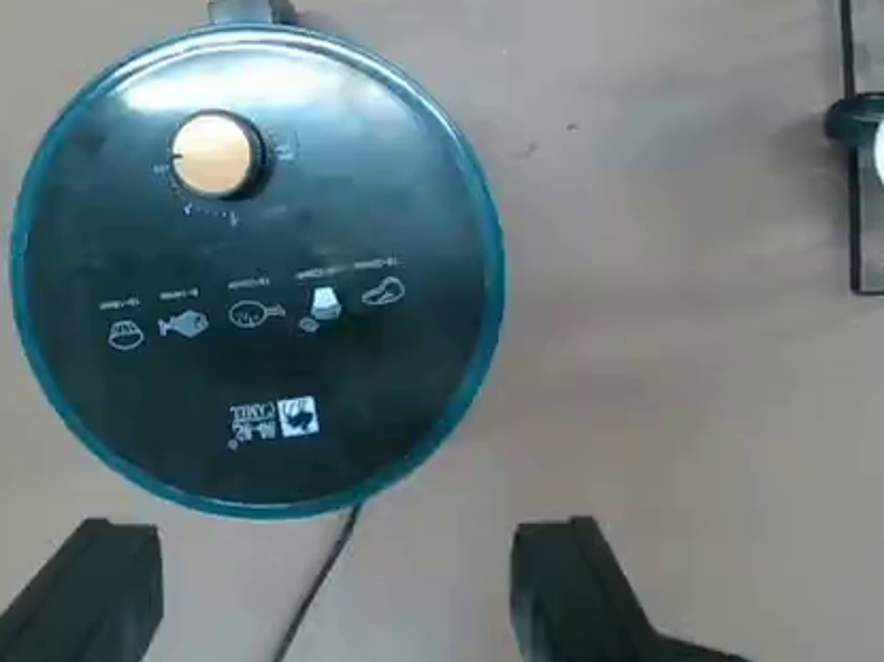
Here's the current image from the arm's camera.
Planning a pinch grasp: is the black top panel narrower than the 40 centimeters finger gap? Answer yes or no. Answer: Yes.
